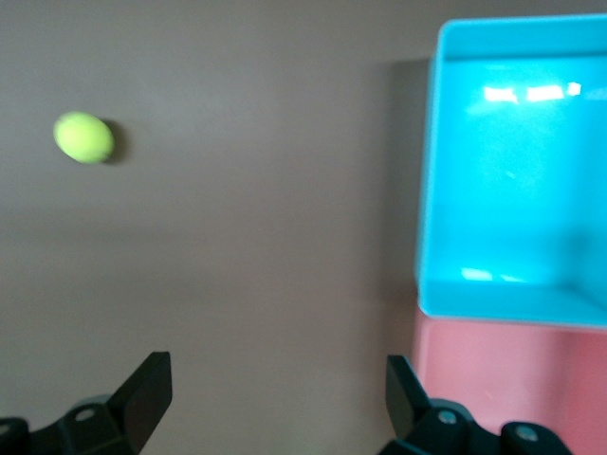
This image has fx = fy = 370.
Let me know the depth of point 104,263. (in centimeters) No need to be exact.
roughly 59 cm
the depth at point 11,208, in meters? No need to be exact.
roughly 0.59 m
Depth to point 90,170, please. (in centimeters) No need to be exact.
roughly 56 cm
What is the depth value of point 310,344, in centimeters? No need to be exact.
roughly 57 cm
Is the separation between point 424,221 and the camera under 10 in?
nope
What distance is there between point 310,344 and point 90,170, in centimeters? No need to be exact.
roughly 43 cm
